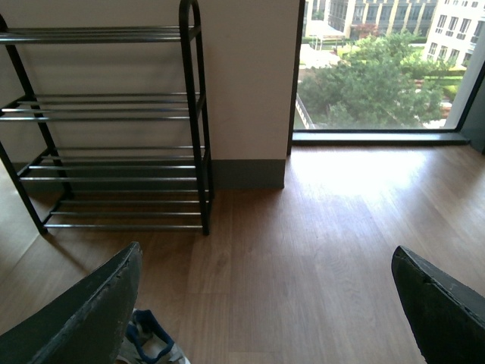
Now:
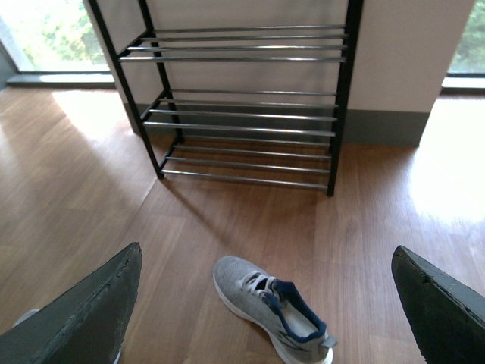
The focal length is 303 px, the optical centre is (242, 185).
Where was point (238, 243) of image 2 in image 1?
hidden
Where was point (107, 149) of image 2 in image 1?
out of view
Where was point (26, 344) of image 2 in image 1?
on the gripper
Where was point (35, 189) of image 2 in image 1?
out of view
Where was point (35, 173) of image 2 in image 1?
out of view
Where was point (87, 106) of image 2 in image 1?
out of view
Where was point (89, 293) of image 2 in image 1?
on the gripper
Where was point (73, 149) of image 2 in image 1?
out of view
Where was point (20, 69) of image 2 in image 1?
out of view
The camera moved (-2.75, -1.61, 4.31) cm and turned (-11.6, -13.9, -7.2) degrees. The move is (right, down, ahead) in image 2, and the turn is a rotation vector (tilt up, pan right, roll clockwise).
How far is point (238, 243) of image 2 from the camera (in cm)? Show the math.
Match in image 1: hidden, so can't triangulate
Depth: about 69.0 cm
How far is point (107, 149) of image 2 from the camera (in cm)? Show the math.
Match in image 1: out of view, so can't triangulate
Depth: about 98.9 cm
